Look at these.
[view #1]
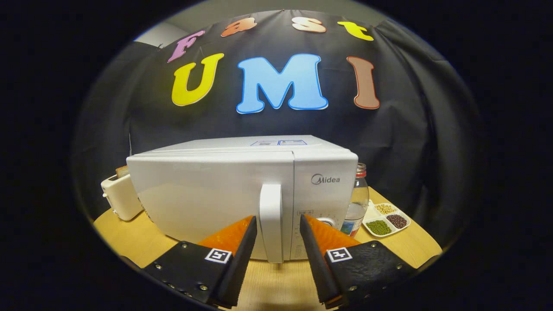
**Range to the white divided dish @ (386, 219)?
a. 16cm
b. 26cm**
b

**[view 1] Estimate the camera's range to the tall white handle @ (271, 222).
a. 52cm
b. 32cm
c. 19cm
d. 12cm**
d

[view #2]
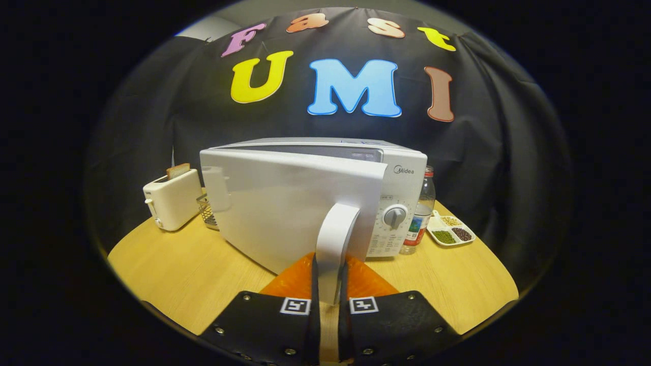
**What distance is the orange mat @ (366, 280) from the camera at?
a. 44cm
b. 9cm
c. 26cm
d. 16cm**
b

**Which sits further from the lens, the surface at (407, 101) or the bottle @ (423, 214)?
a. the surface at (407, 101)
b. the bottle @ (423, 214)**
a

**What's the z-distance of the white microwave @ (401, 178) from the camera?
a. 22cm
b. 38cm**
a

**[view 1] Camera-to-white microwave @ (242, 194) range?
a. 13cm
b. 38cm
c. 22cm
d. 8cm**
a

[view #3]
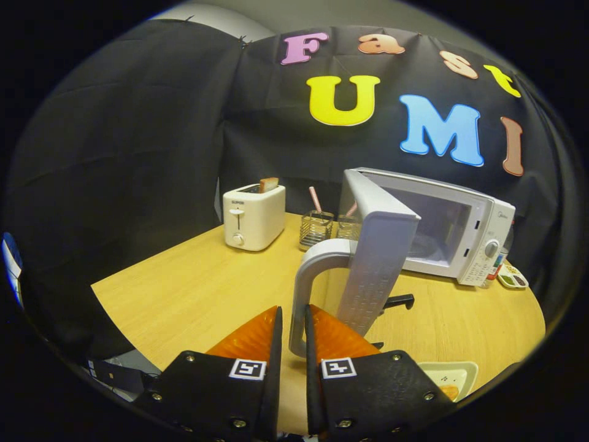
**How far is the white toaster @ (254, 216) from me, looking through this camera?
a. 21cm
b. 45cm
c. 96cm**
b

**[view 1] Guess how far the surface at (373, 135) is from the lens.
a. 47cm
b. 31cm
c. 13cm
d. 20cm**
a

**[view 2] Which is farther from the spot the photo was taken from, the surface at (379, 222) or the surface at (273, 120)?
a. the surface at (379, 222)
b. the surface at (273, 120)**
b

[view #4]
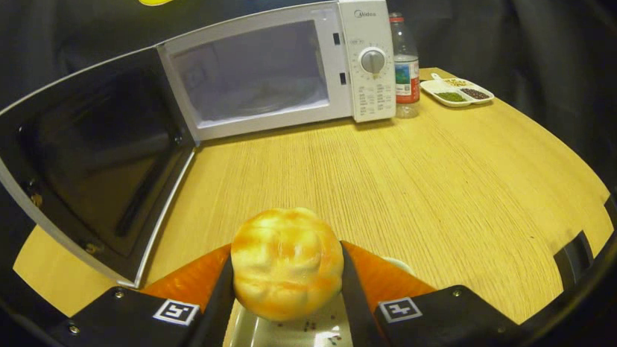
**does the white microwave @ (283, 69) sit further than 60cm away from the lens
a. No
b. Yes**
a

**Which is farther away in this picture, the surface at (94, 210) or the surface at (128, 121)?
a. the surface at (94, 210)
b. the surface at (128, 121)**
b

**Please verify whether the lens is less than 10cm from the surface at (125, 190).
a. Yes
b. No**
b

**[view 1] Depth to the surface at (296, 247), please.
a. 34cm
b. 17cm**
b

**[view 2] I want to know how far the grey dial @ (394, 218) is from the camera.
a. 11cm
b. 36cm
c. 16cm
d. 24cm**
d

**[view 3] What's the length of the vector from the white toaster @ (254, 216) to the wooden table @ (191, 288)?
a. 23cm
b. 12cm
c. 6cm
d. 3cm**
a

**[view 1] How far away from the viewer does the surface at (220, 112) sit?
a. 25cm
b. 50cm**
b

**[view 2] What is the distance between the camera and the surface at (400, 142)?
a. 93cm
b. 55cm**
b

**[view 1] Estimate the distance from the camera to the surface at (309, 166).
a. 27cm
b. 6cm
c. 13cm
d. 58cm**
c

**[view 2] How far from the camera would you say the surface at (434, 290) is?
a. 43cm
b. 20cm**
b

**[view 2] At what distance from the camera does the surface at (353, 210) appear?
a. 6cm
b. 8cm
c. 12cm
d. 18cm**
c

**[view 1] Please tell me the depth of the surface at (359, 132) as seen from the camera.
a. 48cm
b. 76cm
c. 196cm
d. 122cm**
a

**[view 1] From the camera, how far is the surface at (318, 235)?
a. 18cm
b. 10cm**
b

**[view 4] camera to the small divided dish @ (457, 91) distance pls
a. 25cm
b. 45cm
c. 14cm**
b

